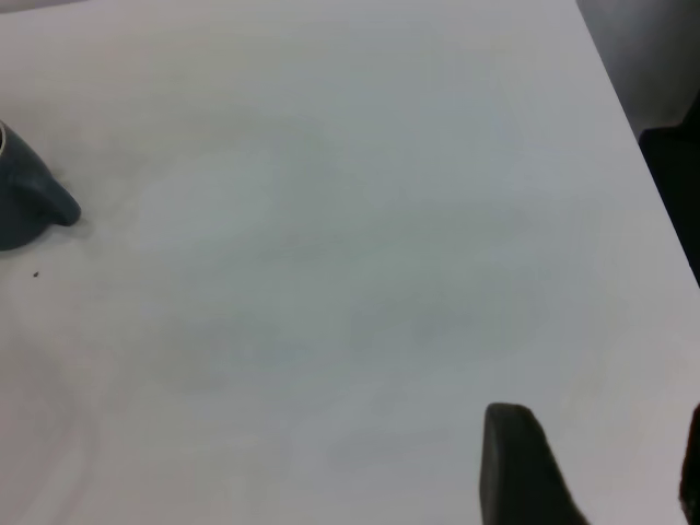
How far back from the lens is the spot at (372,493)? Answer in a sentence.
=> It's roughly 0.452 m from the lens.
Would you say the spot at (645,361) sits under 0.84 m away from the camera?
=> Yes.
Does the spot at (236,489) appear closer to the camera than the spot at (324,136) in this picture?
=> Yes.
